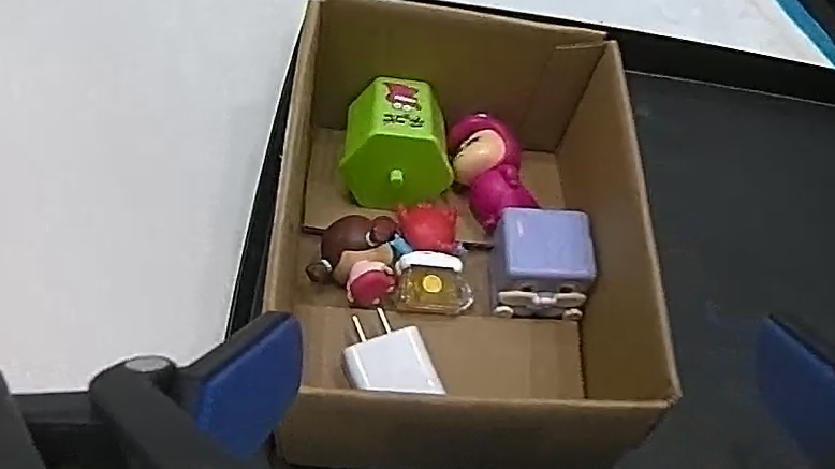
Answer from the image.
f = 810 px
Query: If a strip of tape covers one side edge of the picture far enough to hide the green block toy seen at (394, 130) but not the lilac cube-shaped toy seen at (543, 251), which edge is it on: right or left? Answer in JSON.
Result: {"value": "left"}
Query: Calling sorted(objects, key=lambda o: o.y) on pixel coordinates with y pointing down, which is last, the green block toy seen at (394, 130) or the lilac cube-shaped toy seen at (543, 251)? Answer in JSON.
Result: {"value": "the lilac cube-shaped toy"}
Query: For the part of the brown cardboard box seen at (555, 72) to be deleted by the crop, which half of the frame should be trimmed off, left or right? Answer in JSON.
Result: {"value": "right"}
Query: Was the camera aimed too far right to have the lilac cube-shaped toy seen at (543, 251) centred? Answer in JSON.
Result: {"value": "no"}
